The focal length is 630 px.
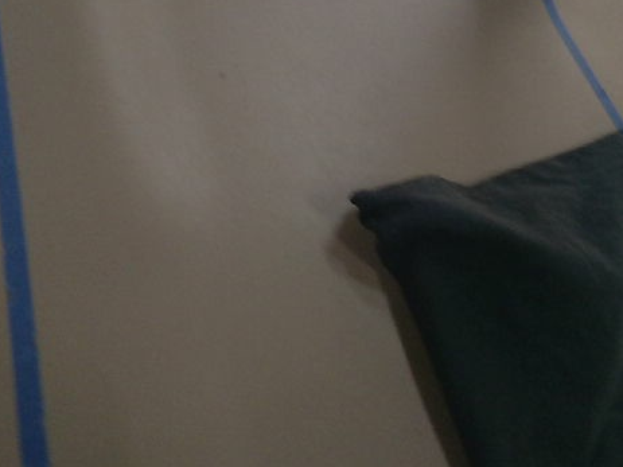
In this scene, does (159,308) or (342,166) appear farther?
(342,166)

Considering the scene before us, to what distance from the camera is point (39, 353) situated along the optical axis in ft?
0.931

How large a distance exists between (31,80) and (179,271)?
0.138m

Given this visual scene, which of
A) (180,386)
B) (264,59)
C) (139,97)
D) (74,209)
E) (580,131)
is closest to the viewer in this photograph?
(180,386)

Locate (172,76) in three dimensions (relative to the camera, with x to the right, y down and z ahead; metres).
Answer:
(-0.081, -0.093, 0.374)

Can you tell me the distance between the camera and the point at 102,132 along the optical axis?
345 millimetres

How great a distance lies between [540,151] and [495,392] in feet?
0.588

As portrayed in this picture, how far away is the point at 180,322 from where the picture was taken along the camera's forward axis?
30.3cm

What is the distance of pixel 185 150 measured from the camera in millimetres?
351

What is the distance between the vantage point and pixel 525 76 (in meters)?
0.446

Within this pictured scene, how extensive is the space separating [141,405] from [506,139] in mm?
280

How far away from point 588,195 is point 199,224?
246 millimetres

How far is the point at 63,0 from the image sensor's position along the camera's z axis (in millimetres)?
382

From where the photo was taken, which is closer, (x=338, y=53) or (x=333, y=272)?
(x=333, y=272)

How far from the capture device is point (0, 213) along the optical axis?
0.311 metres

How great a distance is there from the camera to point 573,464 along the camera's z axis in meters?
0.308

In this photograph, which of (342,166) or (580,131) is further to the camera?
(580,131)

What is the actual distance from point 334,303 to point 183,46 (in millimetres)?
185

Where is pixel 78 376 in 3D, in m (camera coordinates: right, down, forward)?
(-0.101, 0.062, 0.282)

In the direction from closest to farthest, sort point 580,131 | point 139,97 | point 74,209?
point 74,209
point 139,97
point 580,131

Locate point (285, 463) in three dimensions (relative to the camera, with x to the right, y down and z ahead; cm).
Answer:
(-1.1, 10.3, 28.3)

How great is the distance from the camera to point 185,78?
37.5 cm

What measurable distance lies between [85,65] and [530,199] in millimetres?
275
